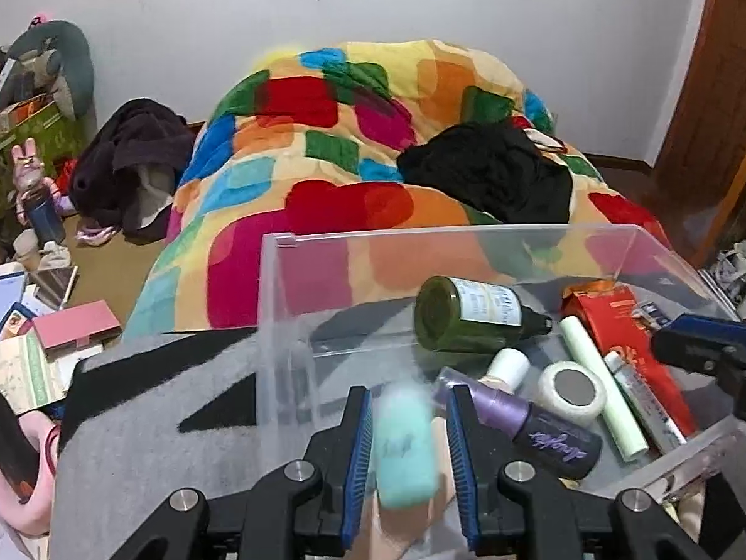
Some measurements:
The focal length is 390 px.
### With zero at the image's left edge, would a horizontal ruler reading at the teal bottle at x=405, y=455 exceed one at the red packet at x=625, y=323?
No.

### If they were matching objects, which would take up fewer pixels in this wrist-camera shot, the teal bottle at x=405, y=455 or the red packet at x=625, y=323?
The red packet.

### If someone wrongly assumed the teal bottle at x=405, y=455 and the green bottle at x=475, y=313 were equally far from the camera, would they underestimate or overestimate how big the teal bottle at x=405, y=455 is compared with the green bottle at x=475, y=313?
Overestimate.

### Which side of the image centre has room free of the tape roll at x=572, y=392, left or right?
Left.

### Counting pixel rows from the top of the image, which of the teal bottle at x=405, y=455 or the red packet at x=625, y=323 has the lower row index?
The red packet.

